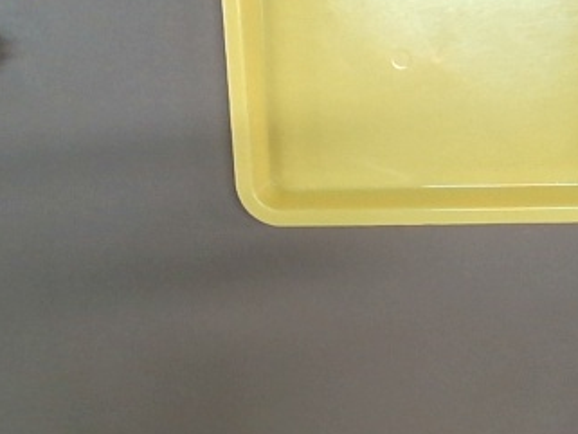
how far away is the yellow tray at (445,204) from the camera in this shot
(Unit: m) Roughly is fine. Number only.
0.56

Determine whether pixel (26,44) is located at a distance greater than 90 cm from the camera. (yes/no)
no

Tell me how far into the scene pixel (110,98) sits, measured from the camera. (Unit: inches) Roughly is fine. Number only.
24

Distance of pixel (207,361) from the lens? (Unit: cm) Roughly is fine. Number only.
66

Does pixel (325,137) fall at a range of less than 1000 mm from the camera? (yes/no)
yes

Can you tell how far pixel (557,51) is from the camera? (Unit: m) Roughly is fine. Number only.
0.54

